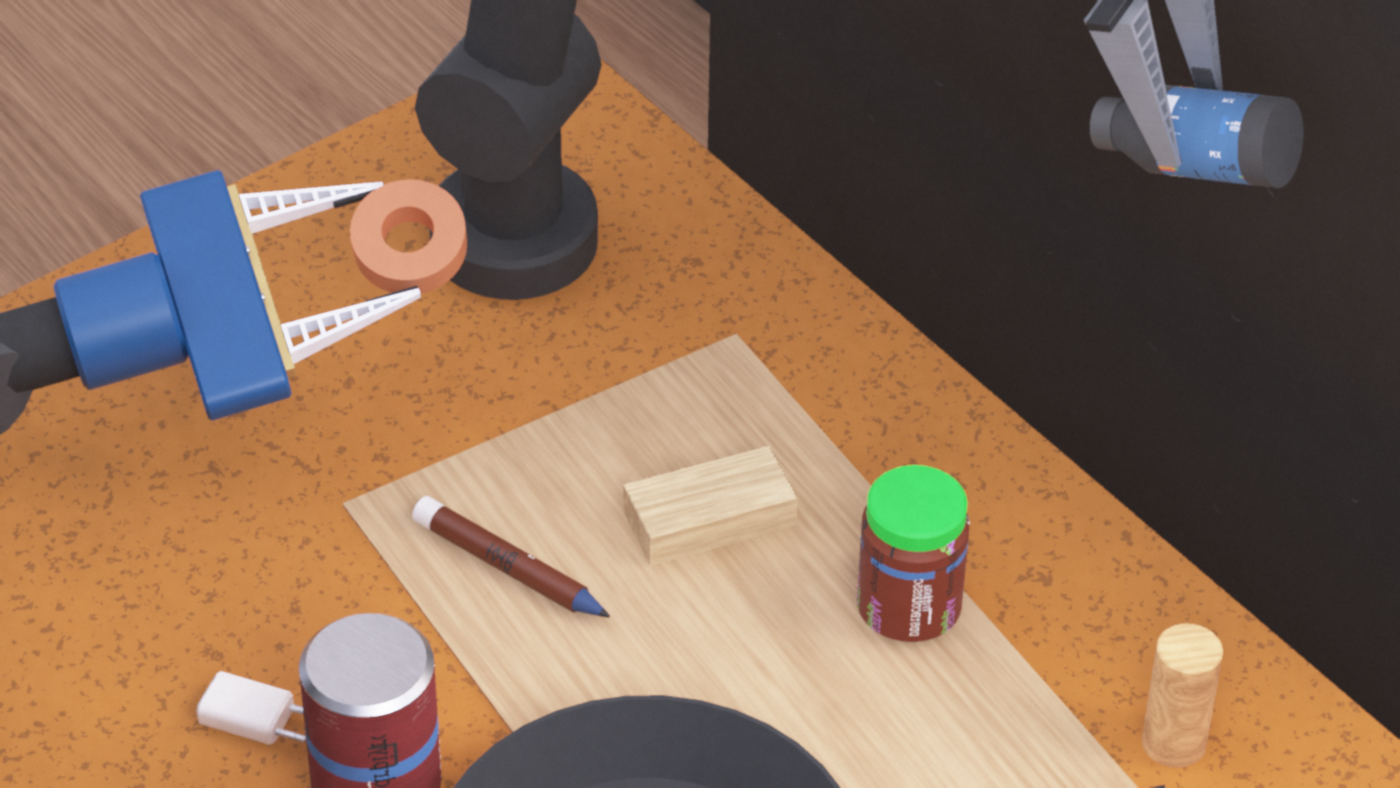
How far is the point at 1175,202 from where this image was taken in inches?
90.25

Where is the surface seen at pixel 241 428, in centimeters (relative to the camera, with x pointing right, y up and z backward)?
(-28.5, -2.1, -225.9)

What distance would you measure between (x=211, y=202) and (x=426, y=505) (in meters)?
0.226

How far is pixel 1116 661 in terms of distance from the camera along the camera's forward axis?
84.07 inches

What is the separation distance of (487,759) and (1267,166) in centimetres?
54.1

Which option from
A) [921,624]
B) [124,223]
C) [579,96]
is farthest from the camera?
[124,223]

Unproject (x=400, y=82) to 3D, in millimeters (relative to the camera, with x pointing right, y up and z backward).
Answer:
(-294, 306, -3567)

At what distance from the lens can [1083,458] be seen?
8.262 ft

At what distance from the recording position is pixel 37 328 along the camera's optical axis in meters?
2.149

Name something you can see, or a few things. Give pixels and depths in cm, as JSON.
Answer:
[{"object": "charger", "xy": [248, 709], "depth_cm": 207.9}, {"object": "bottle", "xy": [1212, 135], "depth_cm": 200.1}]

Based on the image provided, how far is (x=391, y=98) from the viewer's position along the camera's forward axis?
355.0cm

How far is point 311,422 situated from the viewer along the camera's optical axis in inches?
89.11

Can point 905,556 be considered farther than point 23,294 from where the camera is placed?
No

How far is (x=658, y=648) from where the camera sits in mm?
2135

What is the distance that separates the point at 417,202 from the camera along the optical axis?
2.203 m

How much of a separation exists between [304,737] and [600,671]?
0.178 metres

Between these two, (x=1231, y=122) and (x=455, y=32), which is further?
(x=455, y=32)

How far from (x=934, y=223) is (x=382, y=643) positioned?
689 mm
